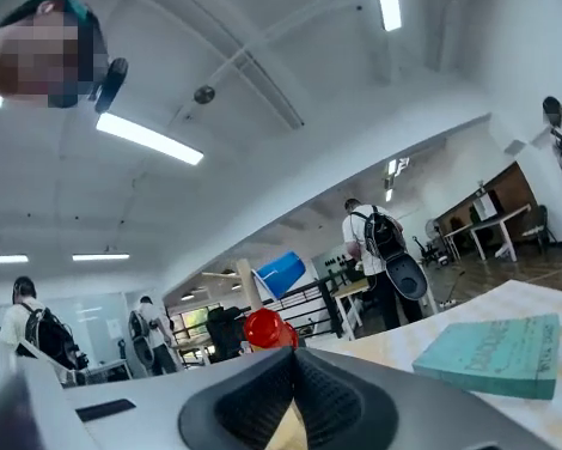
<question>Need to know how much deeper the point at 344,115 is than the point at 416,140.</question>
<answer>0.56 m</answer>
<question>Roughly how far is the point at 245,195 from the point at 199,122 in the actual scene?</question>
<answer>1.39 m</answer>
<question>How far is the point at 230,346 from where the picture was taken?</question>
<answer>1.84 m</answer>
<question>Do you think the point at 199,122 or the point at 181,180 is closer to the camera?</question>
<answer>the point at 199,122</answer>
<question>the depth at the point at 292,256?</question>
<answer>0.31 m</answer>
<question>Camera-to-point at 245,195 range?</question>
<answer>3.26 m</answer>
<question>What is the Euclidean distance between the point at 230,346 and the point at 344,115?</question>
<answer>3.63 m</answer>
